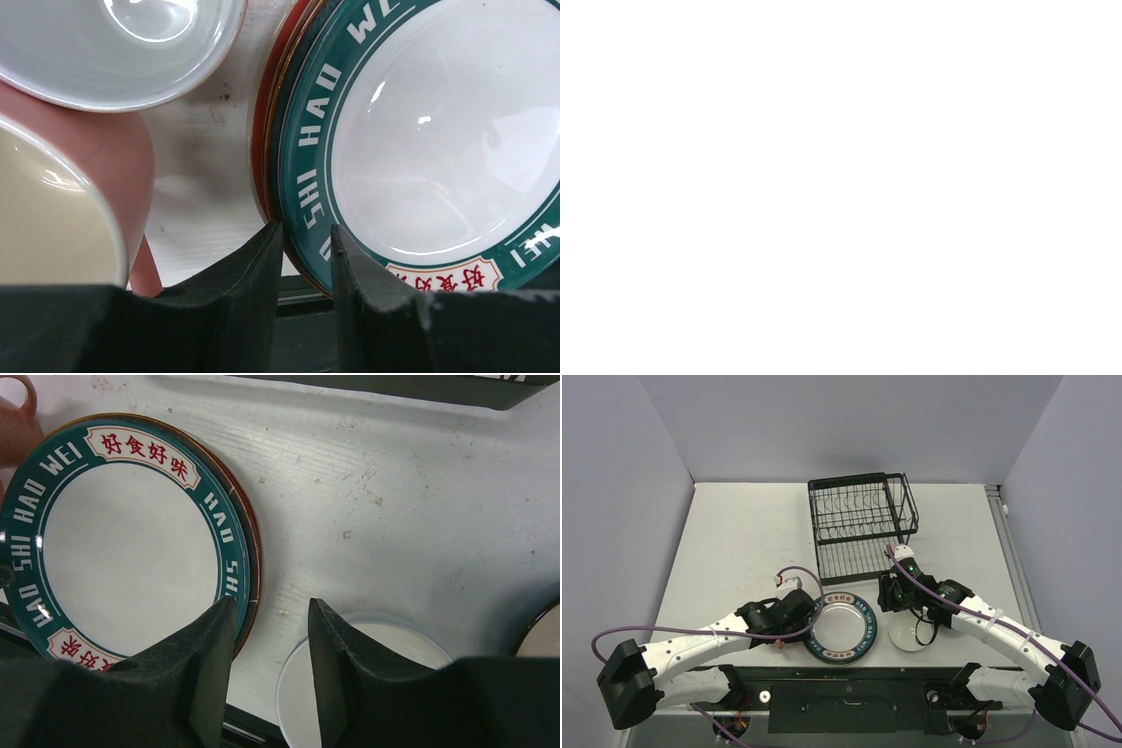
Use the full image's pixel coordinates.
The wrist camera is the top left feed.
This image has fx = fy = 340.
Input: How much lateral travel brings the tool tip in line with the green-rimmed lettered white plate at pixel <456, 132>?
Output: right by 7.9 cm
Input: how far forward along the approach axis is the green-rimmed lettered white plate at pixel <456, 132> relative to the finger tips
Output: approx. 5.7 cm
Input: How far are the gripper fingertips from the white-lined vessel at pixel <130, 39>?
Output: approx. 11.7 cm
